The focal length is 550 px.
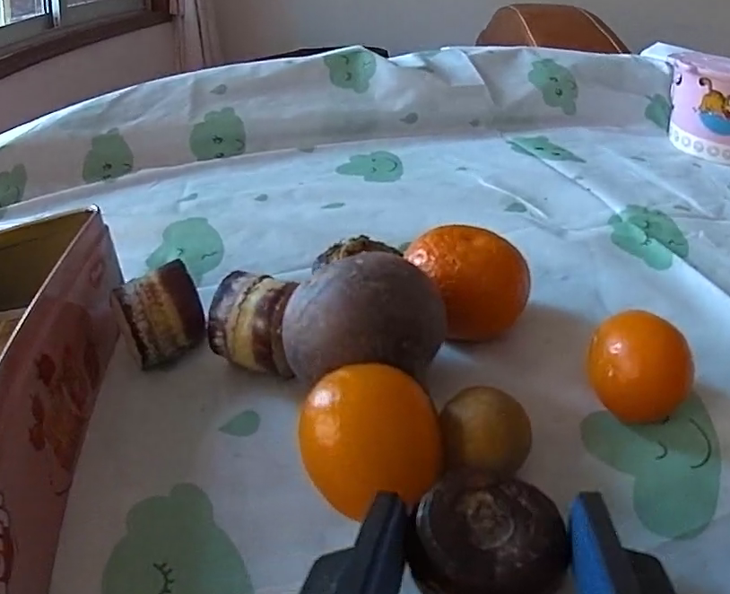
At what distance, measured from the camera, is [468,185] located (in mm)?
318

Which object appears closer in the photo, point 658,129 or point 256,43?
point 658,129

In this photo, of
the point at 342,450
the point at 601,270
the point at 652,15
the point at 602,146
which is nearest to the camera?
the point at 342,450

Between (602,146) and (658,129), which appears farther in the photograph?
(658,129)

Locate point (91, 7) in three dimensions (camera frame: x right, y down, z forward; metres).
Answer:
(-1.037, -1.047, 1.602)

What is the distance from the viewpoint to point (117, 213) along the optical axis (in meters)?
0.33

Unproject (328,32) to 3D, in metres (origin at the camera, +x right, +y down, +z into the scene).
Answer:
(-0.216, -1.200, 2.303)

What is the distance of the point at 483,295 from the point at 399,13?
2.42 m

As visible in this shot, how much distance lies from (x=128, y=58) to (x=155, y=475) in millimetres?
2084

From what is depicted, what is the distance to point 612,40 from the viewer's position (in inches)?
48.32

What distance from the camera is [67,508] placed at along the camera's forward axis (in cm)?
14.3

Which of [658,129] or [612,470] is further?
[658,129]

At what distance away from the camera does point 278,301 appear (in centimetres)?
17.3

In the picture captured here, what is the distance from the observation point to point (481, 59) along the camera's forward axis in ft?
1.46

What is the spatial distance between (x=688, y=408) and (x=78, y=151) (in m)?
0.44

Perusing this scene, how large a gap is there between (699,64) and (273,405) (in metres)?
0.41

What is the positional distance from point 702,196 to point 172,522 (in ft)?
1.13

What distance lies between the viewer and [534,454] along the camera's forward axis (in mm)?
145

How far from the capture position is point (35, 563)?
118mm

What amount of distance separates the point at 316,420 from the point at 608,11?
2.60 meters

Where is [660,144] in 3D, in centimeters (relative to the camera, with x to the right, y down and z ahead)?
(24.2, -13.8, 40.6)

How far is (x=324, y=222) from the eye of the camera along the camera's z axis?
28.5cm

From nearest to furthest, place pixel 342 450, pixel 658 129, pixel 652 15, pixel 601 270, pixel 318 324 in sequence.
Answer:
pixel 342 450
pixel 318 324
pixel 601 270
pixel 658 129
pixel 652 15
